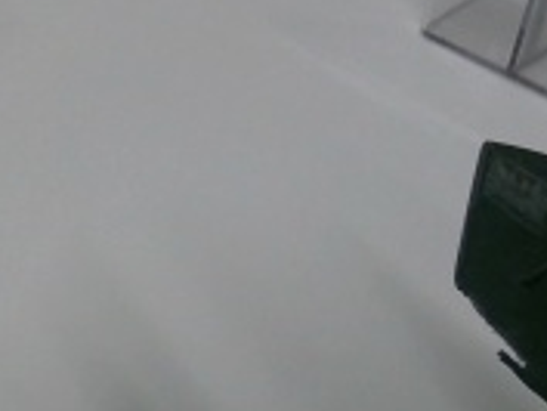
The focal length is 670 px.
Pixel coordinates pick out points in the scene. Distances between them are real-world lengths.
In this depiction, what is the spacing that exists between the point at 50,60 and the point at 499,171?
0.231 meters

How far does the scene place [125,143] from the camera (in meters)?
0.243

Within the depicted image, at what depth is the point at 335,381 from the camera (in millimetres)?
185

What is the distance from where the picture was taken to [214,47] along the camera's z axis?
28.4cm

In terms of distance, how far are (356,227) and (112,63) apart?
128 millimetres

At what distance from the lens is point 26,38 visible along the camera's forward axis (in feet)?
0.952

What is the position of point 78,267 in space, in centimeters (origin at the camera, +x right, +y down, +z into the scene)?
(-6.1, 2.0, 20.6)

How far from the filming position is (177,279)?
204 millimetres

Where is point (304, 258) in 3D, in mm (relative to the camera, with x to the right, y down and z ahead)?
(8, 15, 211)

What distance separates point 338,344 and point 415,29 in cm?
15.6

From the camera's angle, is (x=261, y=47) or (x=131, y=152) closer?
(x=131, y=152)

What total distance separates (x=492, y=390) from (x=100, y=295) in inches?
4.22

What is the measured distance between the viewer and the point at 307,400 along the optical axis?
7.13 inches

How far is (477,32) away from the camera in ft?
0.885

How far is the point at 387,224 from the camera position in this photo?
8.69 inches

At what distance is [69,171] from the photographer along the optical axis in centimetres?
23.3

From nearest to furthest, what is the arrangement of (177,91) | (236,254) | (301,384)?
(301,384), (236,254), (177,91)

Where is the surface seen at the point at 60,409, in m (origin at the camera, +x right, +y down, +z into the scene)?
(-0.056, 0.054, 0.175)

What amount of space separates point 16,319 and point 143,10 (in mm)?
170

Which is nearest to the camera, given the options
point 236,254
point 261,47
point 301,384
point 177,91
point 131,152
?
point 301,384

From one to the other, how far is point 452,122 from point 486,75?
3.1 cm

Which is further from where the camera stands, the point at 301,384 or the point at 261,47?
the point at 261,47
